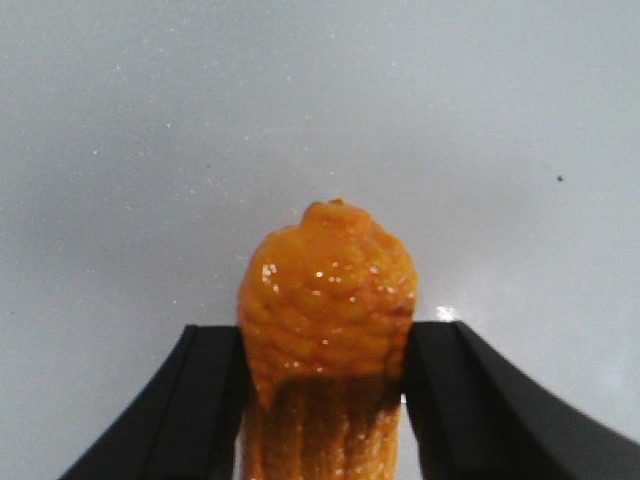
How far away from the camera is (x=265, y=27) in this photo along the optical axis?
0.136 m

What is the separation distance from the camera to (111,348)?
0.493ft

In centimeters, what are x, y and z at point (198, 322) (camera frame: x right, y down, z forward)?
(-3.6, 2.8, 14.9)

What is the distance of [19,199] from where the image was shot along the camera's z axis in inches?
5.66

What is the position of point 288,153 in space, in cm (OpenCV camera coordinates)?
(-0.8, -2.1, 14.1)

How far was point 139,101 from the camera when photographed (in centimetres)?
13.9

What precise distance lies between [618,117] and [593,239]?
35mm

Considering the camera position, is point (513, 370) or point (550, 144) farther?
point (550, 144)

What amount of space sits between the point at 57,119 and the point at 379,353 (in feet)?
0.360

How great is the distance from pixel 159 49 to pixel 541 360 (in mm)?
143

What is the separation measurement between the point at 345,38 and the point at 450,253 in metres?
0.068

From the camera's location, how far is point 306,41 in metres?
0.137

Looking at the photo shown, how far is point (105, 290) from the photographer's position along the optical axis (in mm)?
148

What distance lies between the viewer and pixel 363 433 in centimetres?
10.9

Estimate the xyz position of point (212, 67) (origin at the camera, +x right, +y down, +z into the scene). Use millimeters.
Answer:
(-29, -45, 138)

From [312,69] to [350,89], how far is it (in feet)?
0.039

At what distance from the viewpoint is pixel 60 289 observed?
0.485 ft

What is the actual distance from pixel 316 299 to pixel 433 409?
0.102ft

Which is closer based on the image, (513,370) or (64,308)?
(513,370)

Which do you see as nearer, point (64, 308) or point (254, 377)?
point (254, 377)

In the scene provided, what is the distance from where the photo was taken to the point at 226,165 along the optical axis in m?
0.142
